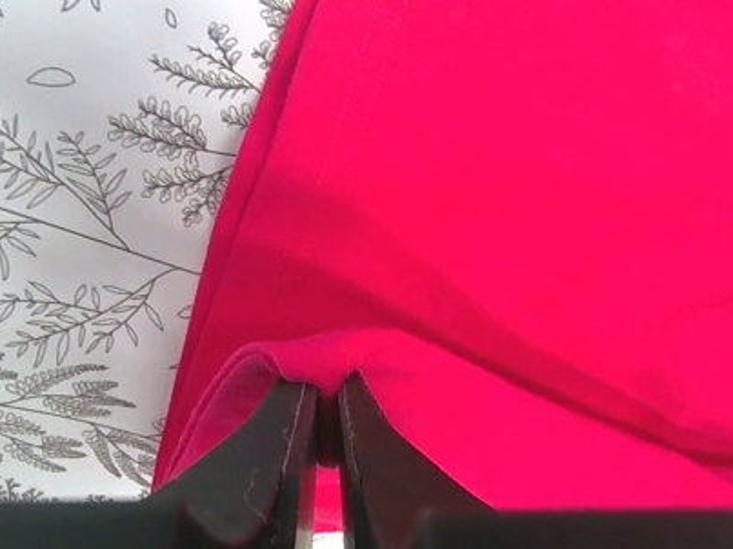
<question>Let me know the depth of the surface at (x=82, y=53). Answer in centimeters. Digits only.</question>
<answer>17.7</answer>
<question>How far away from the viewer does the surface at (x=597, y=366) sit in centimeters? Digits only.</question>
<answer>21.4</answer>
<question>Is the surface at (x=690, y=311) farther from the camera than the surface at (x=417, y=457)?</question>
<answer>yep</answer>
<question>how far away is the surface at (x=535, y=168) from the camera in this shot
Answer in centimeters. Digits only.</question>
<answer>19.8</answer>
